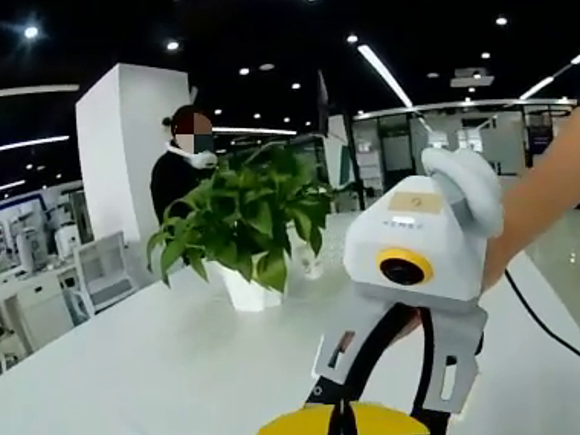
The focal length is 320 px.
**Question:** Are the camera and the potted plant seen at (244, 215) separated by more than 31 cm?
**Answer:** yes

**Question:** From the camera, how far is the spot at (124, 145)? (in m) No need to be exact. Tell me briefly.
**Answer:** The range from the camera to the spot at (124, 145) is 2.79 m.

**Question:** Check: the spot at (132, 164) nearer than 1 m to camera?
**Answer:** no

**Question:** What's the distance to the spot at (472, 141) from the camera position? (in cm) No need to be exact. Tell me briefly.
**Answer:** The spot at (472, 141) appears at a camera distance of 511 cm.

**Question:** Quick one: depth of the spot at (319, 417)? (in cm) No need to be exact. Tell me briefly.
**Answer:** The spot at (319, 417) has a depth from the camera of 9 cm.

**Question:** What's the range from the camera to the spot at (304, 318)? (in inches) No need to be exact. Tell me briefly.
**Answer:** The range from the camera to the spot at (304, 318) is 24 in.

